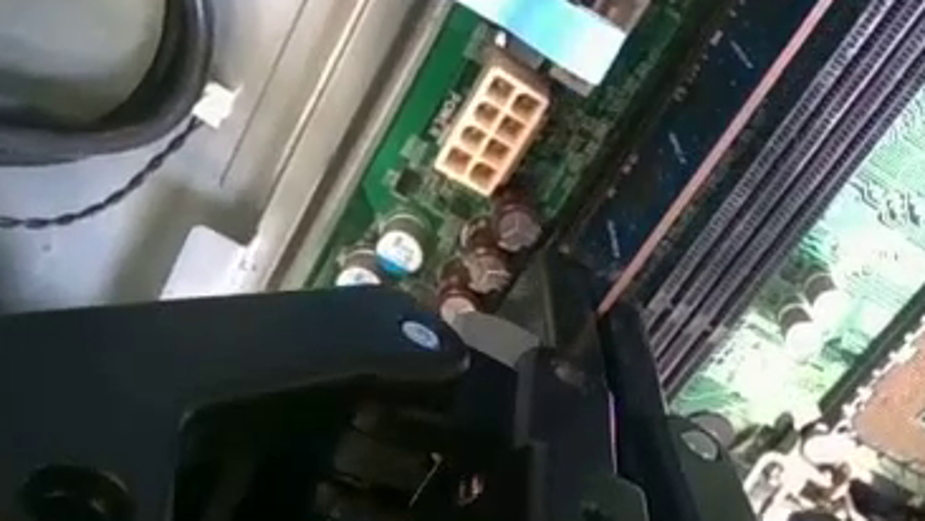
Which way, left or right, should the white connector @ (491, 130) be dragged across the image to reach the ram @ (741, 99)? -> right
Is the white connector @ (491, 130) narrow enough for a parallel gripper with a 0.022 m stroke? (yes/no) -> Yes
